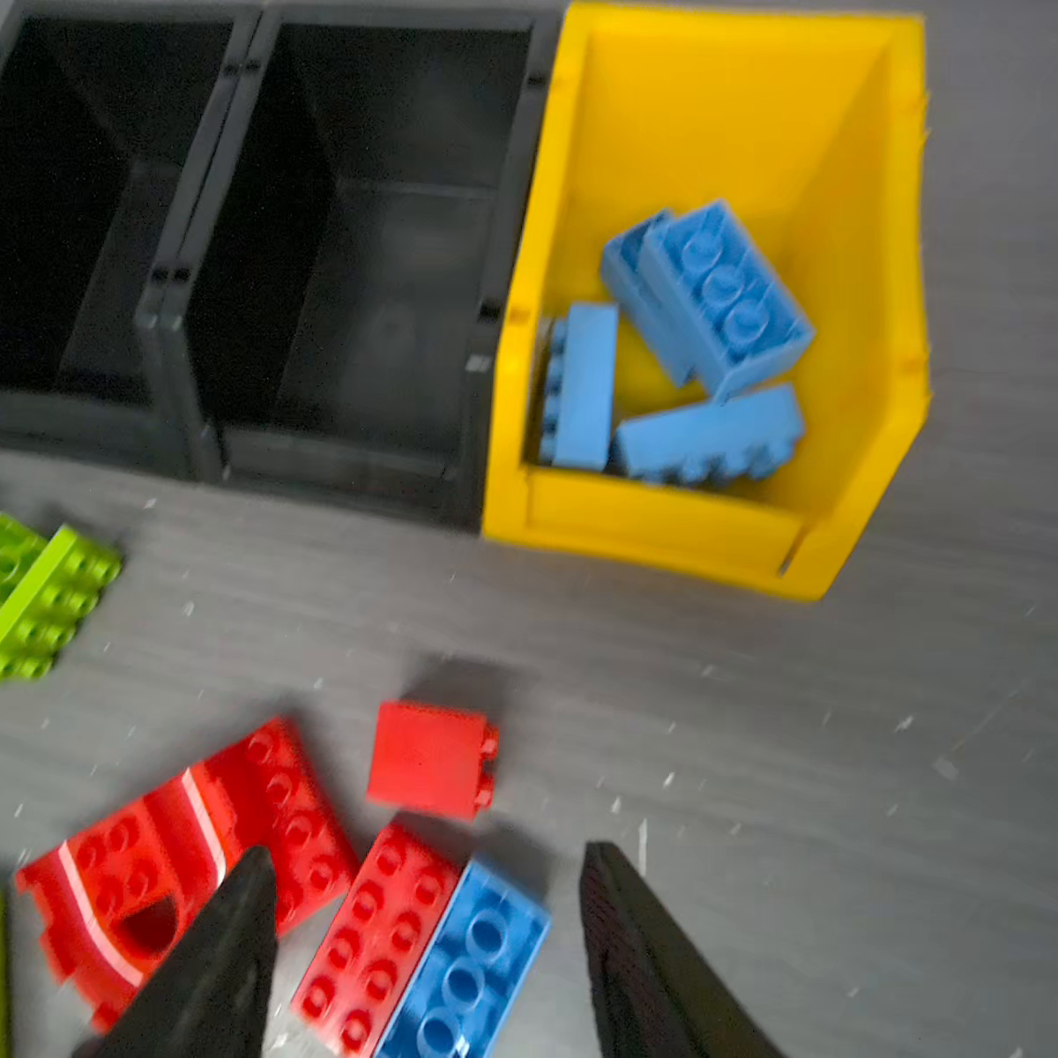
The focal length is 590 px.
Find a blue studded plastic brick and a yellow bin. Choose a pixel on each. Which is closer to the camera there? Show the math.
Blue studded plastic brick: at (457, 1001), depth ≈ 19.4 cm
Yellow bin: at (763, 112), depth ≈ 22.9 cm
Compare the depths: 19.4 < 22.9
Closer to the camera: blue studded plastic brick
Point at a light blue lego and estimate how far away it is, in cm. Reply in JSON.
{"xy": [639, 302], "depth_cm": 24.6}
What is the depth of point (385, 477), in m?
0.222
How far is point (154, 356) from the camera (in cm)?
21.4
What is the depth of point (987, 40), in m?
0.287
